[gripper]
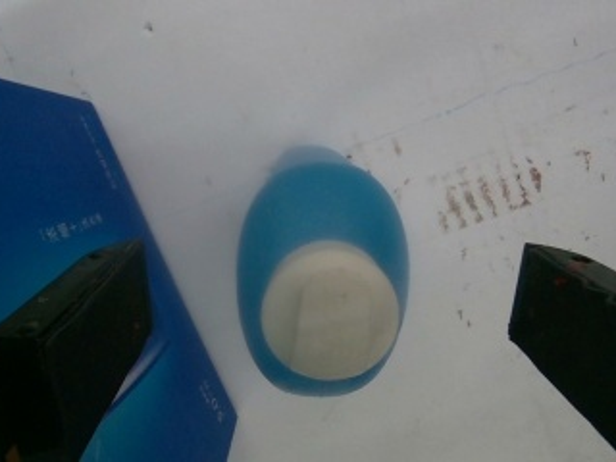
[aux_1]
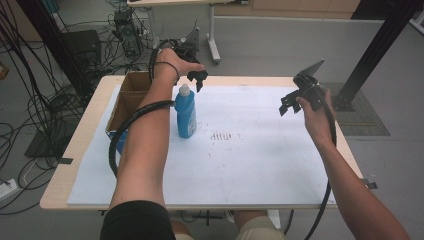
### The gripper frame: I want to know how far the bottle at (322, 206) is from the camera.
11.6 cm

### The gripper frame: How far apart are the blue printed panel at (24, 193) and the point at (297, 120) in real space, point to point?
16.0 cm

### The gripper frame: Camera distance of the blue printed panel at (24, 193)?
16.8 cm

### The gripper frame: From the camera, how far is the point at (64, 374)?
6.3 cm

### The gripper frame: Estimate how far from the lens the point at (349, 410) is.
31.4 cm

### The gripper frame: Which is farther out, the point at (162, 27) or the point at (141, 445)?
the point at (162, 27)

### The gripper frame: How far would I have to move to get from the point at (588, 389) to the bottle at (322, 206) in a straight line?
7.0 cm

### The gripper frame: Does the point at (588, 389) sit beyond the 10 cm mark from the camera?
no

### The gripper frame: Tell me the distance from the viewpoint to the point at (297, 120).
26.8 cm

